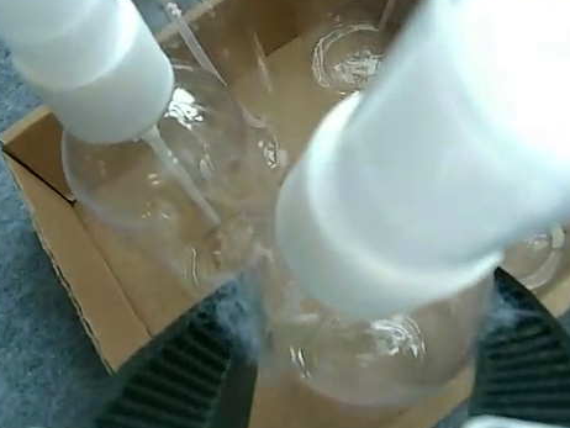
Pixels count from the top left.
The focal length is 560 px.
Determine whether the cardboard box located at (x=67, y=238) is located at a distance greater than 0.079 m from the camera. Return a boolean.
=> True
